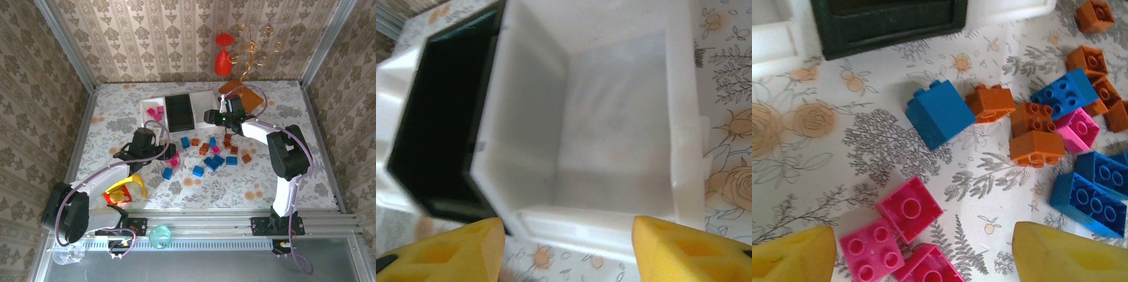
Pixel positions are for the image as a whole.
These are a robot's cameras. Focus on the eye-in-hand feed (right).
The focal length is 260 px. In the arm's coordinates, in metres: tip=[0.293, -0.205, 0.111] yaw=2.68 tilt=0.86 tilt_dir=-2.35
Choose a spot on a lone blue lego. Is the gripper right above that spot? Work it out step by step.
Lone blue lego: pixel (938, 113)
Spot straight below the gripper: (883, 237)
Offset right in the picture ~ 0.035 m
Offset up in the picture ~ 0.083 m
Picture right, in the arm's axes = (cos(yaw), sin(yaw)) = (cos(2.68), sin(2.68)) = (-0.895, 0.445)
Picture up, in the arm's axes = (-sin(yaw), cos(yaw)) = (-0.445, -0.895)
Move = offset right * picture right + offset up * picture up = 0.035 * (-0.895, 0.445) + 0.083 * (-0.445, -0.895) = (-0.068, -0.059) m
Target = tip + move = (0.293, -0.205) + (-0.068, -0.059) = (0.225, -0.264) m
Distance to move = sqrt((-0.068)**2 + (-0.059)**2) = 0.090 m
Lined up (within 0.02 m)? 0.090 >= 0.02, so no
